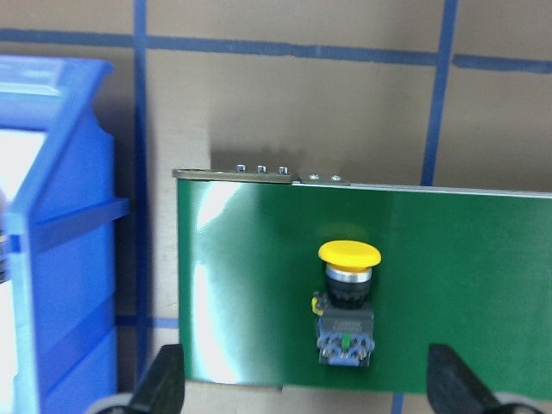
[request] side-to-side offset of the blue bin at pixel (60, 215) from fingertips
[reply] left: 0.148m
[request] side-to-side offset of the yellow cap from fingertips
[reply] right: 0.035m
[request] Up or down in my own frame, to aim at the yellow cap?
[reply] up
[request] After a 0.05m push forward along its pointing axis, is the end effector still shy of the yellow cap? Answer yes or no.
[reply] yes
